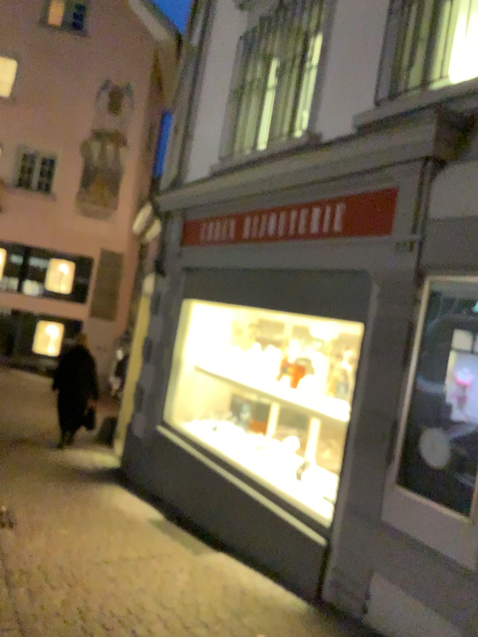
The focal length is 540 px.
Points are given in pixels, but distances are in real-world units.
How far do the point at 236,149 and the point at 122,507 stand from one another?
3249 mm

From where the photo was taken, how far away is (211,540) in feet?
13.6

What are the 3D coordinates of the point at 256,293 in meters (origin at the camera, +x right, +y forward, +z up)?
(0.15, 4.36, 0.15)

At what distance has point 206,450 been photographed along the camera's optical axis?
4.85 metres

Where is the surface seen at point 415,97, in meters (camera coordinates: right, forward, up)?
(0.97, 2.93, 1.17)

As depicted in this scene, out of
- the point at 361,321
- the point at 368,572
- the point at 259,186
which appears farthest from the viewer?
the point at 259,186

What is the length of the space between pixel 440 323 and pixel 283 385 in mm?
2290

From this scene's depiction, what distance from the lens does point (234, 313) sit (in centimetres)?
463

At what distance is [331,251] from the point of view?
11.7 feet

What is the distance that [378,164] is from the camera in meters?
3.14

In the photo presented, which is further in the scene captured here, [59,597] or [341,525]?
[341,525]

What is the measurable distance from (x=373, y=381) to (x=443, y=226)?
934 millimetres

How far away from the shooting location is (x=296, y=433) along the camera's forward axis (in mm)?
4551

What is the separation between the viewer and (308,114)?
13.0 feet

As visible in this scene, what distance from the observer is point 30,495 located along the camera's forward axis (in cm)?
447

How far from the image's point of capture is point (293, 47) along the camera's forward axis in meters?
4.38

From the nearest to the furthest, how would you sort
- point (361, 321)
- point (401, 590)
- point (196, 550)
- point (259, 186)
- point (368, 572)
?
point (401, 590), point (368, 572), point (361, 321), point (196, 550), point (259, 186)

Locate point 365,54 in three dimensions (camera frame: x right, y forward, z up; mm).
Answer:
(849, 3572, 1706)

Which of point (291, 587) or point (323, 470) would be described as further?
point (323, 470)

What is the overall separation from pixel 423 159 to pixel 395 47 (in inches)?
40.3

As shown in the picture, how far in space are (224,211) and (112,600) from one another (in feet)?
10.6

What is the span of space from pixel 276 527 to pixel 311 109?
2959 mm

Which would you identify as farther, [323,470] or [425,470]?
[323,470]
